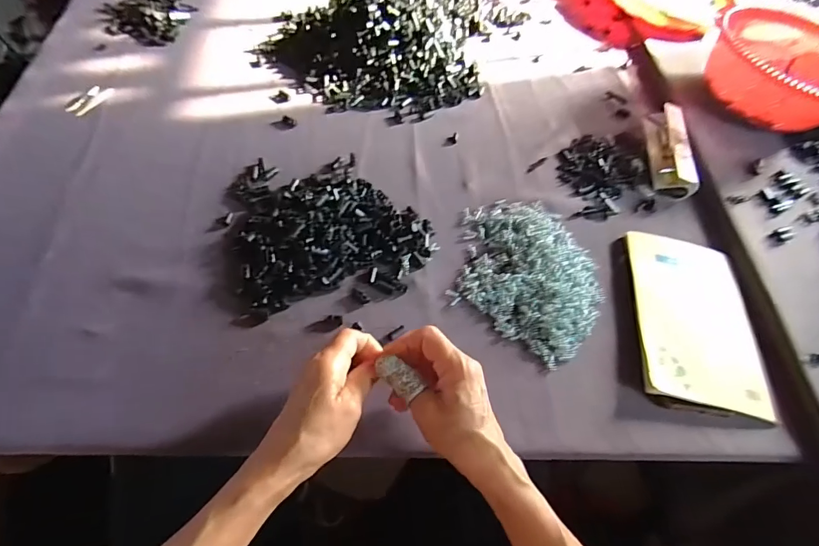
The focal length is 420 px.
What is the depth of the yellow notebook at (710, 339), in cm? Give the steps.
Edges: (626, 234), (777, 423)
Actual size ≈ 26.2 cm
Size in pixels = sqrt((777 - 626)^2 + (423 - 234)^2) = 242 px
Distance = focal length * actual size / size in pixels = 420 * 26.2 / 242 = 45.5 cm
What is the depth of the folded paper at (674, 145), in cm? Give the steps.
Edges: (665, 103), (684, 197)
Actual size ≈ 13.1 cm
Size in pixels = sqrt((684 - 665)^2 + (197 - 103)^2) = 96 px
Distance = focal length * actual size / size in pixels = 420 * 13.1 / 96 = 57.3 cm
